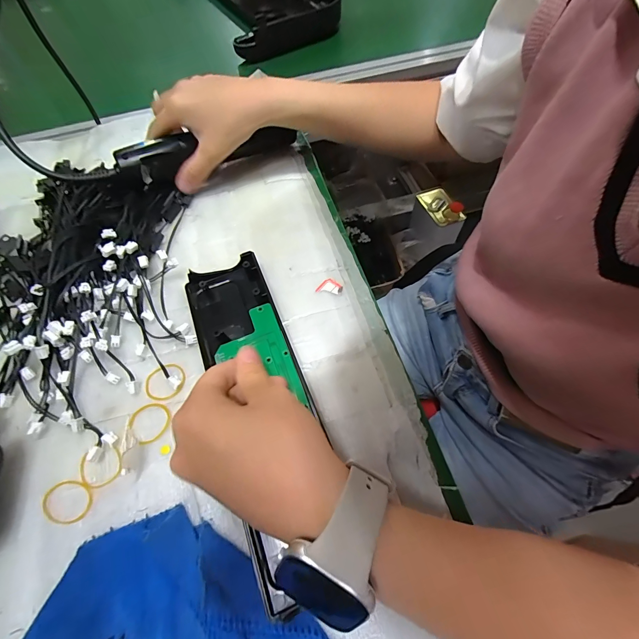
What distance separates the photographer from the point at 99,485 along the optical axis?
218 millimetres

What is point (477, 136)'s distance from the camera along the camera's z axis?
319mm

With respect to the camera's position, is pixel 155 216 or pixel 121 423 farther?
pixel 155 216

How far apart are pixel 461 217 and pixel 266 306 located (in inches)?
37.92

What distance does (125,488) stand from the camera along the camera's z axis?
217 mm

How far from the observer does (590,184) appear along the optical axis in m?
0.183

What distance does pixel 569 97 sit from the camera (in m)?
0.193

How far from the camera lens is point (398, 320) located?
0.503m

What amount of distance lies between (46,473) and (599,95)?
0.418 meters

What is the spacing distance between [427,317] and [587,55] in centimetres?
30.8

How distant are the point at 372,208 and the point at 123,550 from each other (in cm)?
117.3

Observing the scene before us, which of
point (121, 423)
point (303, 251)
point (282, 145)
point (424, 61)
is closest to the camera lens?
point (121, 423)

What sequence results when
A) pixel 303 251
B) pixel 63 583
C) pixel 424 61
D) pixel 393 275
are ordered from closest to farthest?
pixel 63 583 → pixel 303 251 → pixel 424 61 → pixel 393 275

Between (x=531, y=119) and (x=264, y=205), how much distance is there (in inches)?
9.59

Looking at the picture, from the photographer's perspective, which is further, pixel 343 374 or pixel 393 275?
pixel 393 275

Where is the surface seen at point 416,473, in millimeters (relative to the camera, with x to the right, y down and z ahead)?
(65, 104, 217)

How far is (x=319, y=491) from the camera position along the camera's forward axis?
14.0 cm

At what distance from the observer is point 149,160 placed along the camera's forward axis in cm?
31.8

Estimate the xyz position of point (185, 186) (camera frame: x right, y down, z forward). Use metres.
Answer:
(-0.141, -0.140, 0.339)

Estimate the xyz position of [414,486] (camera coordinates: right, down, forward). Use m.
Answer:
(0.063, 0.111, 0.213)

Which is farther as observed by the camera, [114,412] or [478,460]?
[478,460]

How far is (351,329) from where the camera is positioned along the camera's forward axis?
270 mm

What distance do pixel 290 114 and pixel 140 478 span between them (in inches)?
13.15
